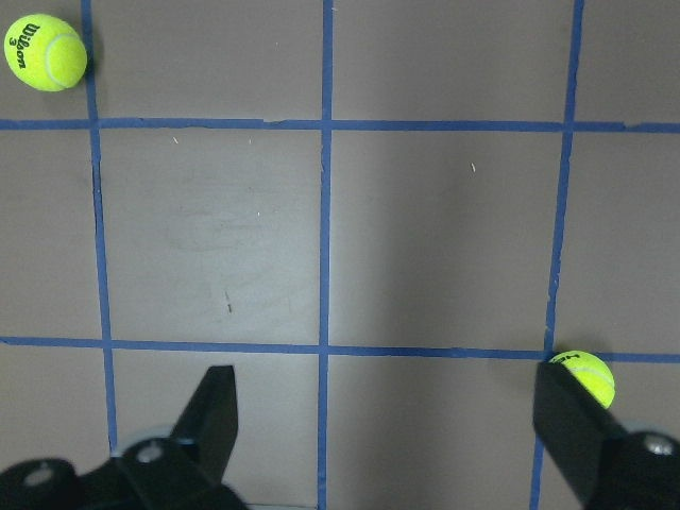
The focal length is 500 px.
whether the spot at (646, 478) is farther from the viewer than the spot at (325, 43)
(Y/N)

N.

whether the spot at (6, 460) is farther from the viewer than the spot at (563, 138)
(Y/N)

Y.

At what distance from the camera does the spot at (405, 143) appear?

That's 49.5 centimetres.

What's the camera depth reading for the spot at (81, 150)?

Somewhere near 50.7 centimetres.

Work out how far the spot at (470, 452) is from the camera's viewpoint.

Estimated at 54.7 centimetres.

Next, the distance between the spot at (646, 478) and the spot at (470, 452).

49.8 centimetres

